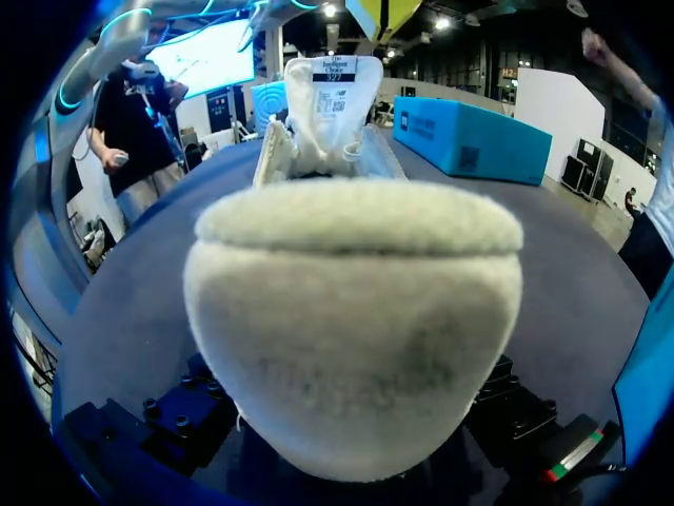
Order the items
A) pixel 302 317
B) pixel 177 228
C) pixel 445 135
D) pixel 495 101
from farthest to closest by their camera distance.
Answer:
pixel 495 101
pixel 445 135
pixel 177 228
pixel 302 317

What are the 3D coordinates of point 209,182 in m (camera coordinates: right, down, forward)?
(-0.309, -0.166, 0.389)

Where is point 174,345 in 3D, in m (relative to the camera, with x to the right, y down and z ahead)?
(-0.137, 0.066, 0.121)

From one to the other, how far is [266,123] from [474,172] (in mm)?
3132

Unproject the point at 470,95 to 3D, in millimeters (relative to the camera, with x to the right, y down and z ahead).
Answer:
(3458, -4780, 4452)

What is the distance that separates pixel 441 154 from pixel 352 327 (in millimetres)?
429

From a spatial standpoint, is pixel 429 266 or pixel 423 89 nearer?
pixel 429 266

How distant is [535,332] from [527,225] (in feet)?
0.623

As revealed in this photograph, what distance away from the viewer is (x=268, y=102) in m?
2.347

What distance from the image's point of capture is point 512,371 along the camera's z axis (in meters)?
0.105

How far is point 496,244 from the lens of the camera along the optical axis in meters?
0.036

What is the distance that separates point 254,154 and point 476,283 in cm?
65.7

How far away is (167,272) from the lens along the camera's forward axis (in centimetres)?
18.2

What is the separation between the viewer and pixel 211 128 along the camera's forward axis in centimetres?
350.4

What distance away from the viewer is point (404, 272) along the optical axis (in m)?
0.037

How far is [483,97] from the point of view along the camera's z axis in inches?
169.48

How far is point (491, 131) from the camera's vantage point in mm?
297

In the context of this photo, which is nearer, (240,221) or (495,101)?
(240,221)

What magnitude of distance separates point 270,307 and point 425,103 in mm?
509

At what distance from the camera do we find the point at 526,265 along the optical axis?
18.1cm

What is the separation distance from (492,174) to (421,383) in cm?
45.9

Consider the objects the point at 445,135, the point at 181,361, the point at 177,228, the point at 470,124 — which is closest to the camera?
the point at 181,361

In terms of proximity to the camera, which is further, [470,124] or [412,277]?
[470,124]
